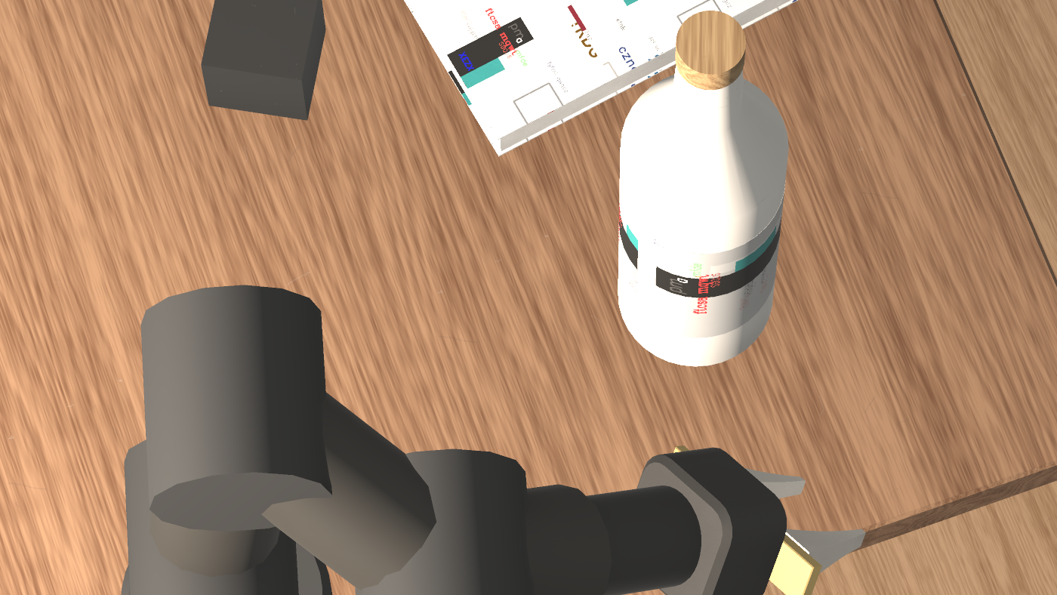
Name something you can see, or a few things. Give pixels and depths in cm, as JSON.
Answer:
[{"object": "bottle", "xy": [701, 201], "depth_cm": 204.3}]

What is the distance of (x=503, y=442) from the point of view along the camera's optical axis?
2.215 meters

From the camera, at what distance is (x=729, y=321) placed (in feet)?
7.143

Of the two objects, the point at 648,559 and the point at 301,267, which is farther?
the point at 301,267

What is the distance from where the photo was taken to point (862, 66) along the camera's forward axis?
228.3 cm

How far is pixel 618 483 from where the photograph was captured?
2206 millimetres

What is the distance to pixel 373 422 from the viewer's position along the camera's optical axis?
2.219 metres

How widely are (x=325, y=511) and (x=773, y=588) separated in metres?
1.256

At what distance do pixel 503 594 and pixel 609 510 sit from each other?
0.093m

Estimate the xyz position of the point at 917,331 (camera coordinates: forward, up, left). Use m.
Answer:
(2.232, -0.017, -0.190)

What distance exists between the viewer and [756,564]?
2.029 metres

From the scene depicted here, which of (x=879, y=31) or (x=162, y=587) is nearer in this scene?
(x=162, y=587)

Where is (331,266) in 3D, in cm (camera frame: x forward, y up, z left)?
(224.8, 1.5, 9.7)

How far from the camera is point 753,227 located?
2.077m

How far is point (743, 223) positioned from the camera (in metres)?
2.063

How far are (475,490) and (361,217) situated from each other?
35.8 centimetres

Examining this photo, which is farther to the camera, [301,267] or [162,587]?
[301,267]

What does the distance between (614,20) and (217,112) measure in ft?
0.667
